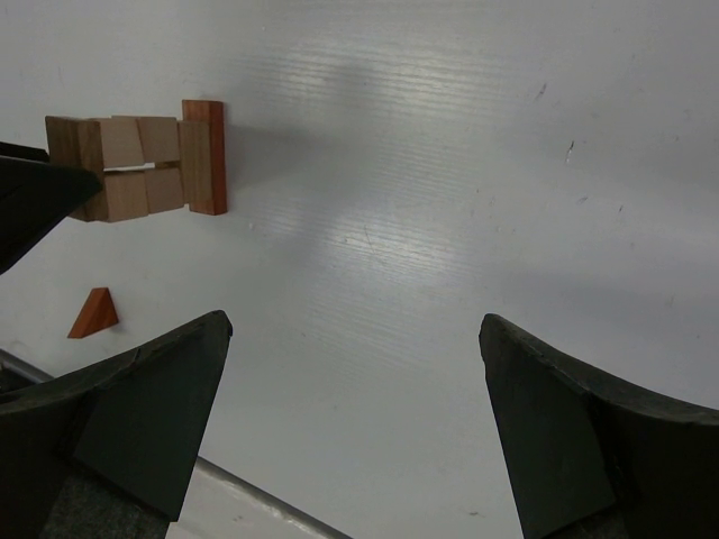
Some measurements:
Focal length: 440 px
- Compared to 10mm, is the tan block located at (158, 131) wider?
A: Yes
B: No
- A: Yes
